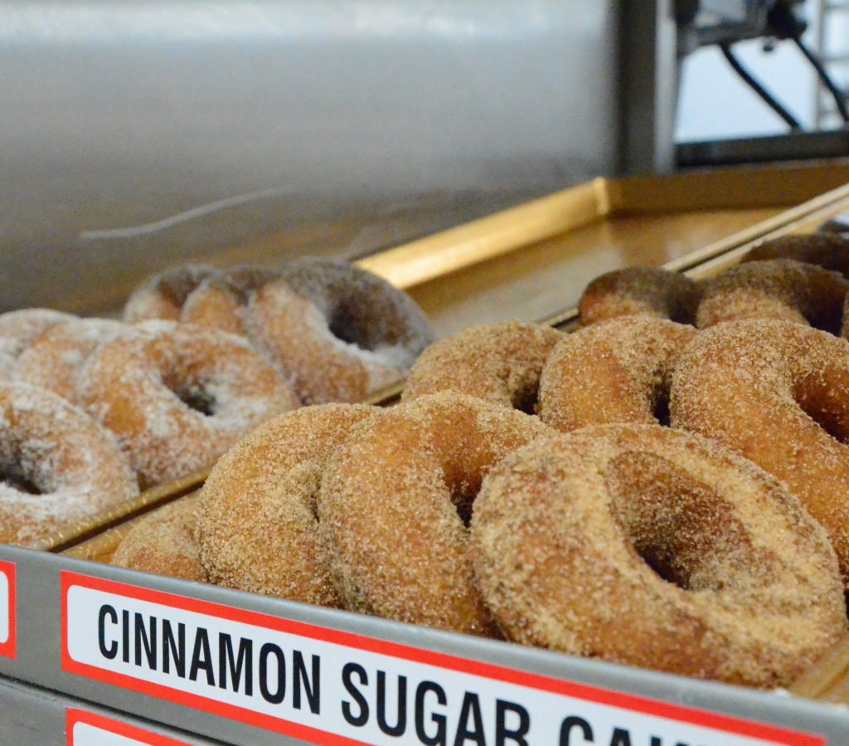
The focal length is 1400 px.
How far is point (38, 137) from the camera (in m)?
0.67
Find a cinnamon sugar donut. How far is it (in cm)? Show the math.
Pixel: (416, 507)
Endpoints: (379, 614), (453, 393)
Apparent size = sqrt((453 - 379)^2 + (614 - 393)^2) = 233 px
Actual size: about 5.9 cm
Distance from the camera = focal length * actual size / apparent size = 1400 * 5.9 / 233 = 35.5 cm
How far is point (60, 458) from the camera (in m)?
0.52
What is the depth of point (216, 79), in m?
0.75
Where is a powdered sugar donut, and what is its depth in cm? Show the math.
Pixel: (179, 394)
Endpoints: (80, 394), (294, 394)
Apparent size = 294 - 80 = 214 px
Actual size: about 8.7 cm
Distance from the camera = focal length * actual size / apparent size = 1400 * 8.7 / 214 = 56.9 cm
